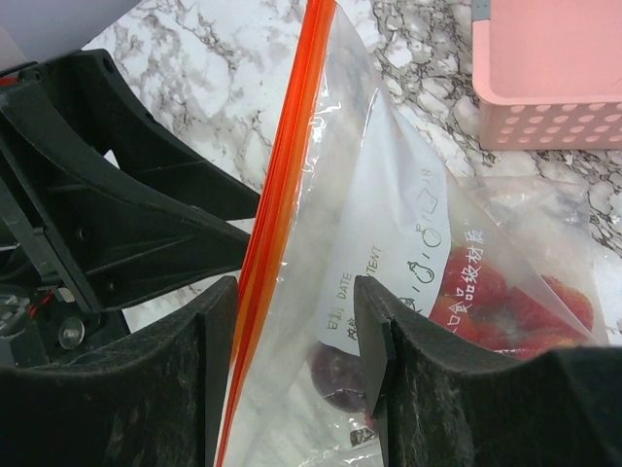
Operator: How far away does the zip strip at [283, 185] sit from the point where this was shot (centimetres)?
Robot: Its depth is about 15.6 centimeters.
Operator: Pixel [133, 294] vs pixel [315, 34], which is nearer the lens?
Robot: Pixel [315, 34], I think.
Operator: What's the range from the camera to pixel [37, 228] (centimetres)?
Robot: I'd say 15.2 centimeters.
Operator: Which one is less deep in the scene, pixel [549, 449] or pixel [199, 16]?
Robot: I'd say pixel [549, 449].
Operator: camera to pixel [182, 102] distance pls
Measure in centimetres.
Robot: Roughly 41.4 centimeters from the viewpoint.
Operator: I want to know how far pixel [549, 449] is from the zip strip at [283, 185]. Measure in centimetres.
Robot: Best guess: 13.1 centimeters.
Operator: Is pixel [409, 378] less than 20 centimeters from the camera? True or false?
Robot: true
